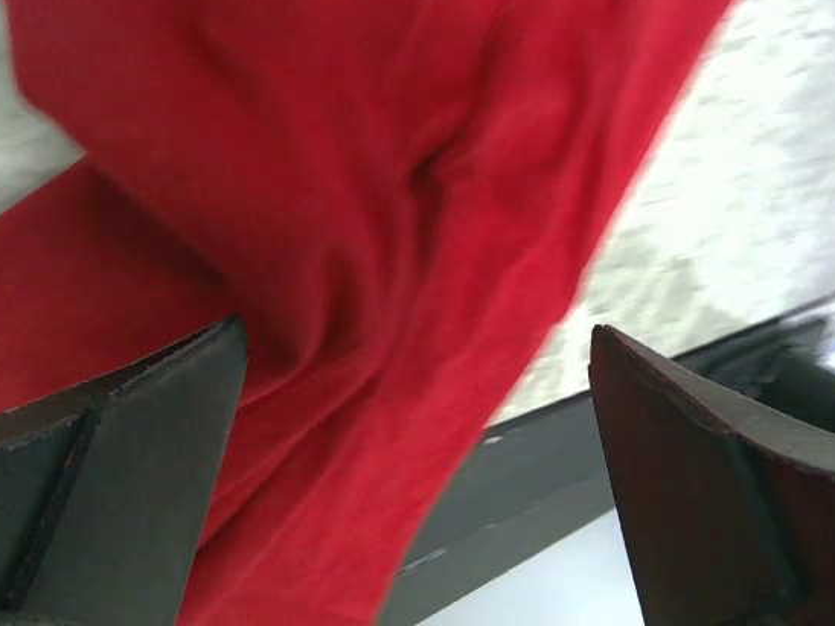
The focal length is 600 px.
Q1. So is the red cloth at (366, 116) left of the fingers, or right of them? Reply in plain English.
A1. The red cloth? left.

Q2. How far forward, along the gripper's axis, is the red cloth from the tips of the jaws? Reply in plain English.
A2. Around 6.7 cm to go.

